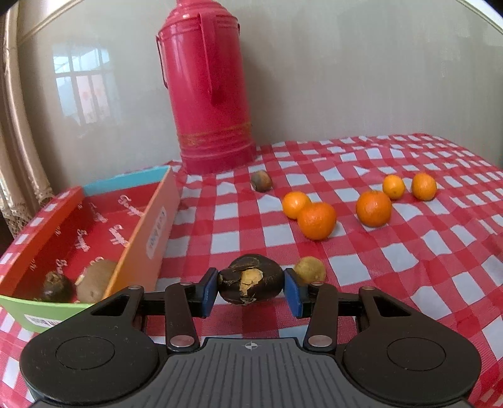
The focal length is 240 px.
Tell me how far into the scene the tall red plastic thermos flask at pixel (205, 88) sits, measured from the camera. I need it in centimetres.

I'd say 33 cm.

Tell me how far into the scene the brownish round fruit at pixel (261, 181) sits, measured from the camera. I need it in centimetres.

I'd say 32 cm.

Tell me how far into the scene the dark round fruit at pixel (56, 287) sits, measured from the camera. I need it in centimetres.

I'd say 17 cm.

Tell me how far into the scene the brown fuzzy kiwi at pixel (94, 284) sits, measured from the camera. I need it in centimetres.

I'd say 15 cm.

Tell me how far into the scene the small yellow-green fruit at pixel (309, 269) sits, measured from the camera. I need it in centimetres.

I'd say 17 cm.

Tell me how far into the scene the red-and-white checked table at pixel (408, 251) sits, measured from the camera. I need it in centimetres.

I'd say 19 cm.

